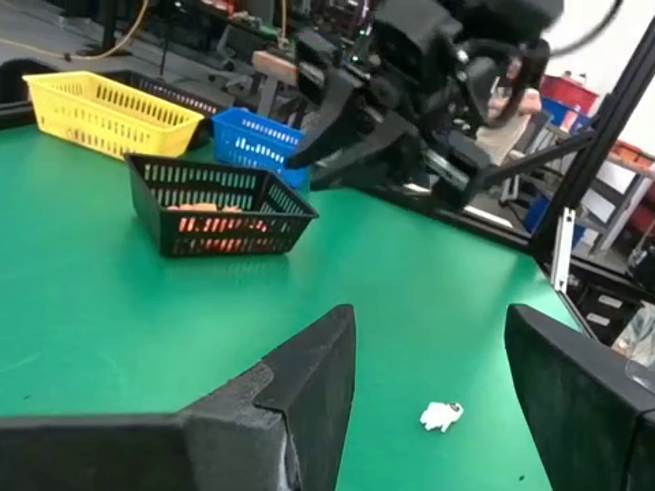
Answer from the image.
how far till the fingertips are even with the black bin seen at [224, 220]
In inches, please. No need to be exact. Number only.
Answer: 12
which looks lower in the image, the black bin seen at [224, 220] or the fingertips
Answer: the fingertips
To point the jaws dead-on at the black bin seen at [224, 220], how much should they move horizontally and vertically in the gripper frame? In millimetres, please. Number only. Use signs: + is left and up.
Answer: (164, -57)
